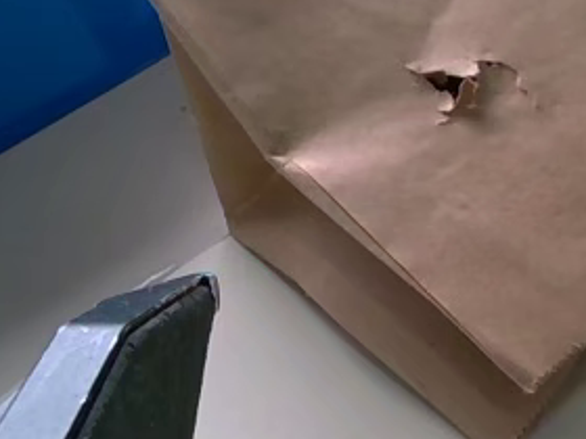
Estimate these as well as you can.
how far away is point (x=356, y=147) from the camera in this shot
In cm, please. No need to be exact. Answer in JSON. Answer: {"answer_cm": 22}
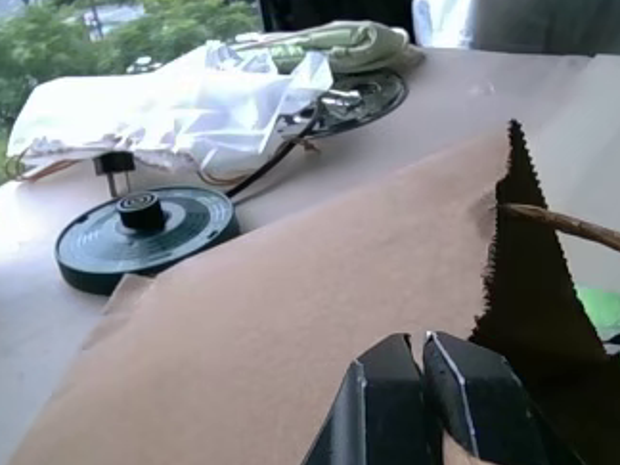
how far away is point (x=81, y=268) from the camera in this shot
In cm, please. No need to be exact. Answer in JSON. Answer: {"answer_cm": 47}
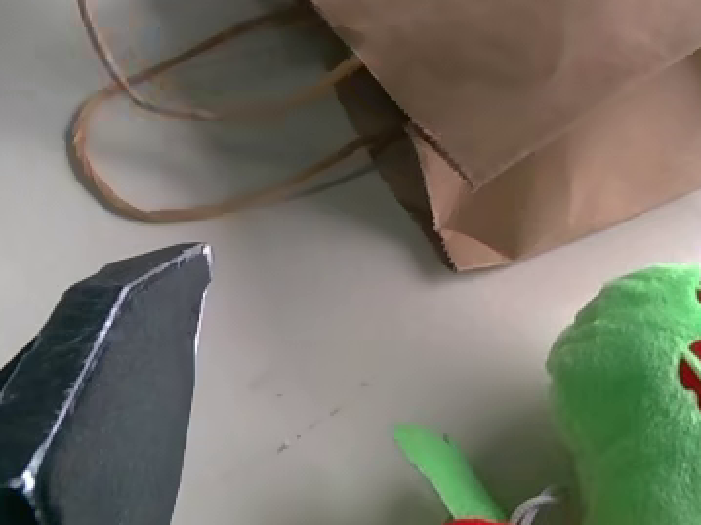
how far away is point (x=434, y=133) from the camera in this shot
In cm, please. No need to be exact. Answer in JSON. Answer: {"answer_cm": 22}
